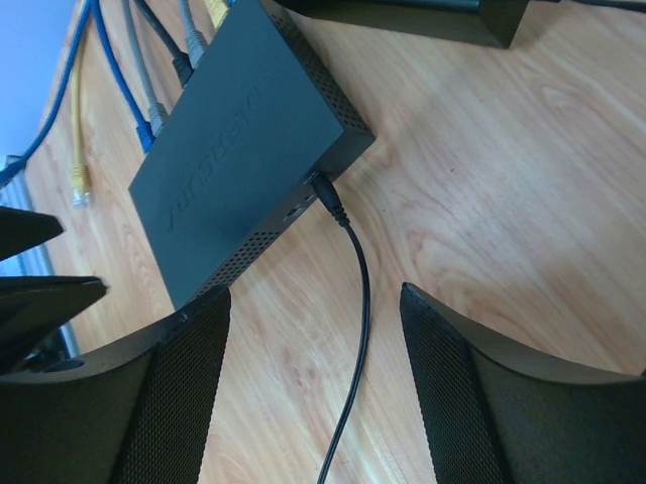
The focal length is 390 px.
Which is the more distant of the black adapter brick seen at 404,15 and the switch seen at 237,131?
Looks like the switch.
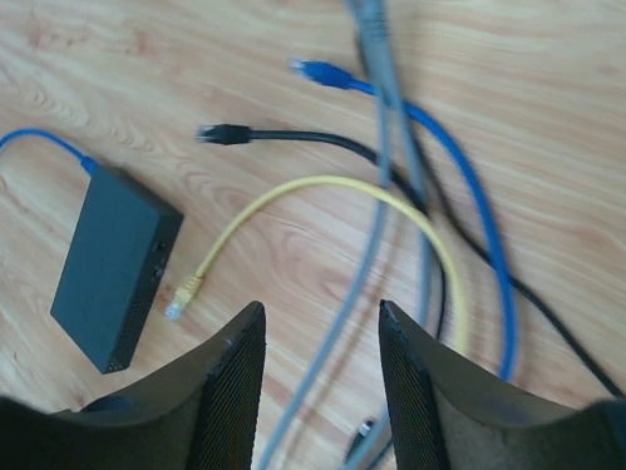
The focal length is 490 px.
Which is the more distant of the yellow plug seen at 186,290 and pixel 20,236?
Looks like pixel 20,236.
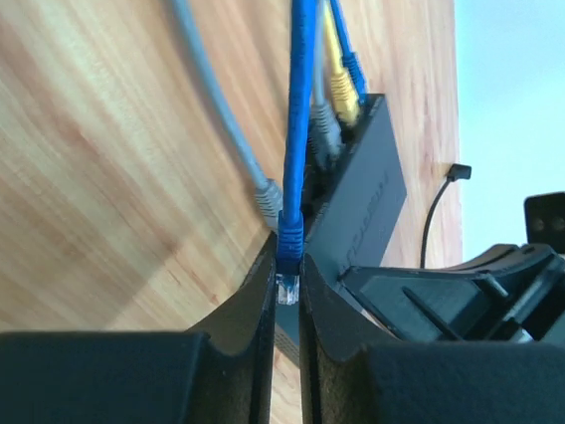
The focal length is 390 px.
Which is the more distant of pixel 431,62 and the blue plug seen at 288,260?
Looks like pixel 431,62.
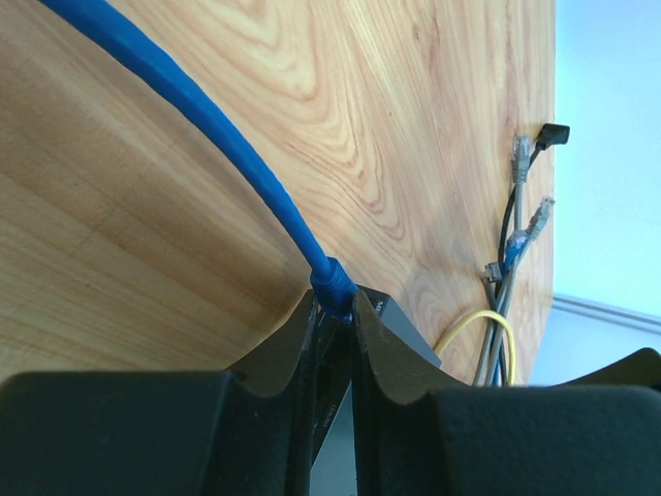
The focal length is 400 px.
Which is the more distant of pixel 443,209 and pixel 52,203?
Looks like pixel 443,209.
